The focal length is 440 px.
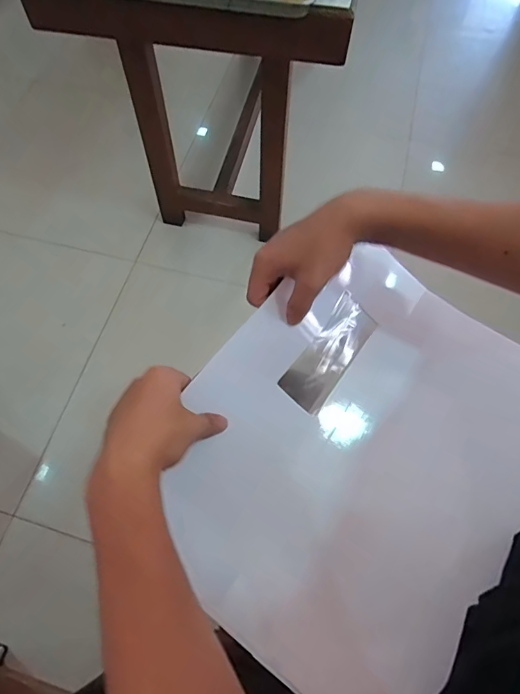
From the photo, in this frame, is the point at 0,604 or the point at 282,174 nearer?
the point at 0,604

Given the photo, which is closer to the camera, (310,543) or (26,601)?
(310,543)

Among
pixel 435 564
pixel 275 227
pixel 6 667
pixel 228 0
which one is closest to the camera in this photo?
pixel 435 564

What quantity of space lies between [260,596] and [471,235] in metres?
0.344

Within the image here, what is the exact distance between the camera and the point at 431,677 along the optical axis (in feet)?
1.203

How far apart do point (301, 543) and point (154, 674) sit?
20.6 centimetres

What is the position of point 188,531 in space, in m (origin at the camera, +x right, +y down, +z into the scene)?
(-0.063, 0.158, 0.384)

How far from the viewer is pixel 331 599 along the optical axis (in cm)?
39.7

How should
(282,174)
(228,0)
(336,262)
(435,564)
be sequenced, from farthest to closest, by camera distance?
1. (282,174)
2. (228,0)
3. (435,564)
4. (336,262)

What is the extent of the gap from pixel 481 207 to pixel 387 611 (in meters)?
0.337

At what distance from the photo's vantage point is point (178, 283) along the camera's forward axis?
1.335m

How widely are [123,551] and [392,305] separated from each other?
0.356 meters

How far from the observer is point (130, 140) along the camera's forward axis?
2204 mm

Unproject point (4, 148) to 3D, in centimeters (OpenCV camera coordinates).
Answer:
(-129.6, -100.4, 209.2)

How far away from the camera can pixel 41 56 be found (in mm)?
1897

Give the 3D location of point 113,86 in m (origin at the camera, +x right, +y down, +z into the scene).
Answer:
(-0.710, -1.257, 2.011)

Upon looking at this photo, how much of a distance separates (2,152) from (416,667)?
8.386ft

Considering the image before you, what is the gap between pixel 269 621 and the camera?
38.4cm

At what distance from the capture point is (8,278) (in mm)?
1429

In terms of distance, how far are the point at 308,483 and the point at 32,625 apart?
3.082ft

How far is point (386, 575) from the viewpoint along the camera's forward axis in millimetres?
405

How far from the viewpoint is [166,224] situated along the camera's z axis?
1493 millimetres

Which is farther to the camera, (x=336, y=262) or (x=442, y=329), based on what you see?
(x=442, y=329)
